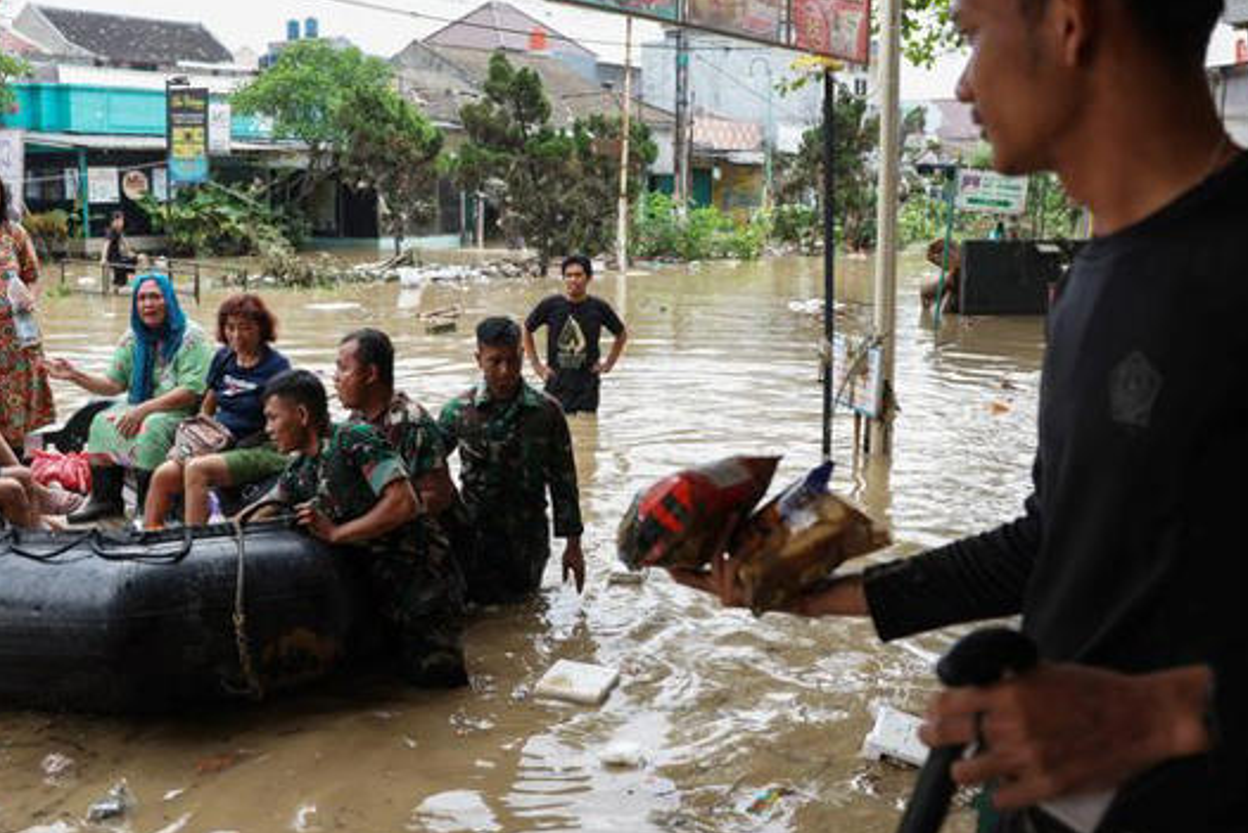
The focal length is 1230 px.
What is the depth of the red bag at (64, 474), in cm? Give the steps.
Edge pixels: (29, 467), (91, 474)
True span ≈ 38.3 cm
Span in the image = sqrt((91 - 29)^2 + (474 - 467)^2) = 62 px
Depth = focal length * true span / span in the image = 1230 * 38.3 / 62 = 759.8 cm
